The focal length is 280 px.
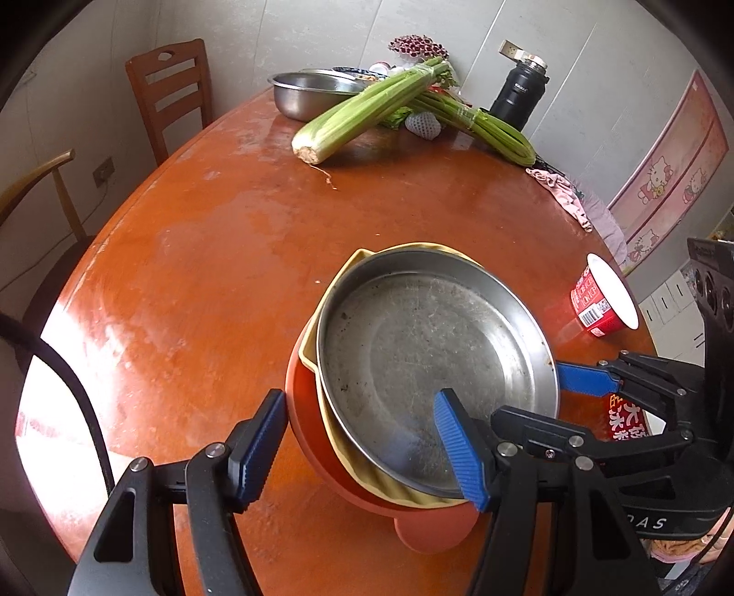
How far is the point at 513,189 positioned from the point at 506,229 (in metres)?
0.171

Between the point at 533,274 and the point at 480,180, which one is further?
the point at 480,180

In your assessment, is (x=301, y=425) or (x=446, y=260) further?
(x=446, y=260)

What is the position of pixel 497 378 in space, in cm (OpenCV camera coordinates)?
(7.8, 3.4, 15.0)

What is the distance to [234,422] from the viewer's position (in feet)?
0.426

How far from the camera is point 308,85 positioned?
33.8 centimetres

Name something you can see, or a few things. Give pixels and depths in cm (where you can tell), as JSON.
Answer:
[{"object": "steel bowl", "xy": [308, 94], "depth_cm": 28.4}, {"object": "black flask", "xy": [519, 99]}, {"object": "orange bowl", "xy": [308, 427], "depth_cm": 10.9}, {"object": "round orange table", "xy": [220, 257], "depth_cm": 18.1}, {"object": "pink cloth", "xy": [560, 193], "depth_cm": 46.2}, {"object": "yellow fluted dish", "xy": [363, 477], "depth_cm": 10.0}]

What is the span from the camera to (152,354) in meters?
0.133

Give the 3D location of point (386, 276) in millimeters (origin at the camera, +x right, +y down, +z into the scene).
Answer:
(13, -25, 158)

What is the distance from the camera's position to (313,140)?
0.796 feet

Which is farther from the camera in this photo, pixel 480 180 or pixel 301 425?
pixel 480 180

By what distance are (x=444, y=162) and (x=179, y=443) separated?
45.8 centimetres

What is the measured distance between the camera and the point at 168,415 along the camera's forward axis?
120 mm

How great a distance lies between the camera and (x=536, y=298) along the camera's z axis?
252mm

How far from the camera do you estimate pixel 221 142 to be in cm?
26.9

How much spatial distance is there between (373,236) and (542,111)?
4.024 ft

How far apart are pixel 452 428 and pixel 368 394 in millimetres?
45

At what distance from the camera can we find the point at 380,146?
1.121ft
